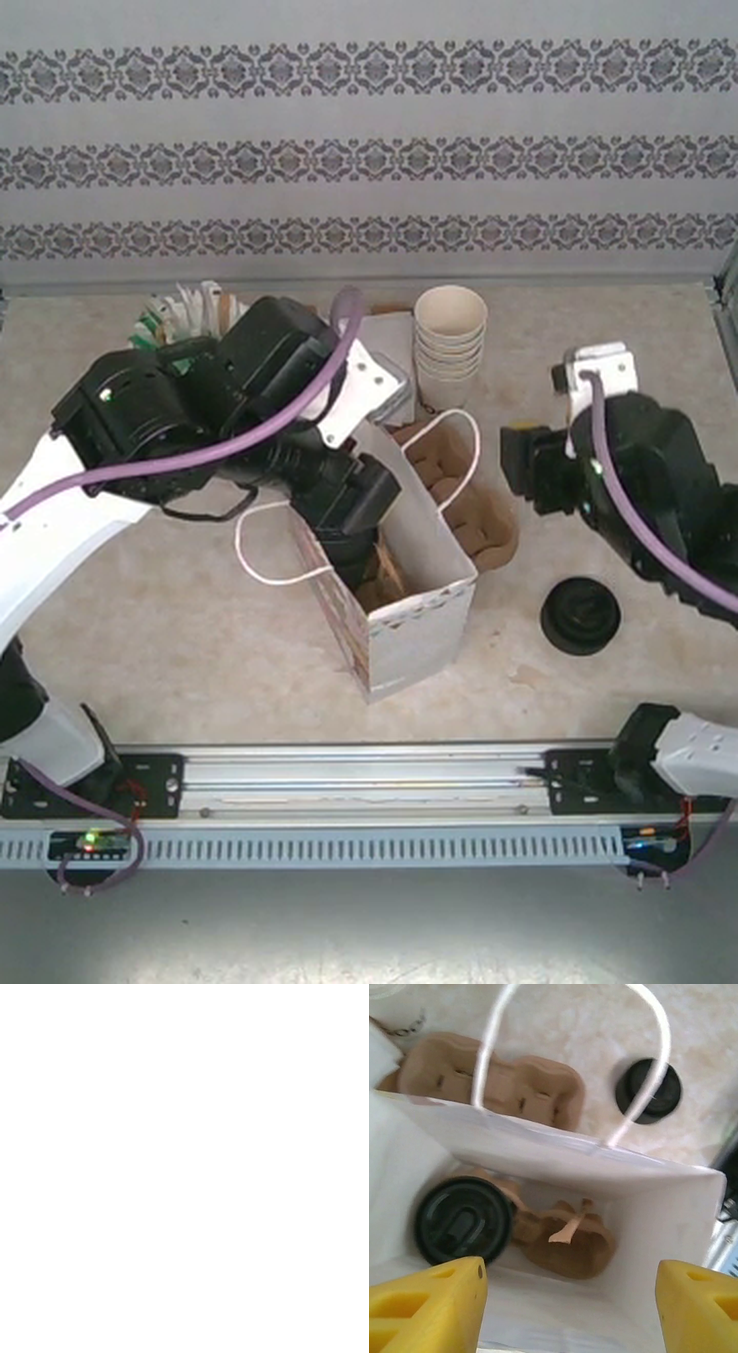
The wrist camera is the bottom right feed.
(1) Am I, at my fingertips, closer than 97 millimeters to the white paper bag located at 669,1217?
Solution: no
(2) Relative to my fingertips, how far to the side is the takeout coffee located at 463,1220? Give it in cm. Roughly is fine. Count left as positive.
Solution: +10
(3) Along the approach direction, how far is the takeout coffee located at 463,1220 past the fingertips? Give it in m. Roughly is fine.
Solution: 0.17
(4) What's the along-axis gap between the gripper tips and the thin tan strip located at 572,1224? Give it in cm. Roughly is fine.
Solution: 22
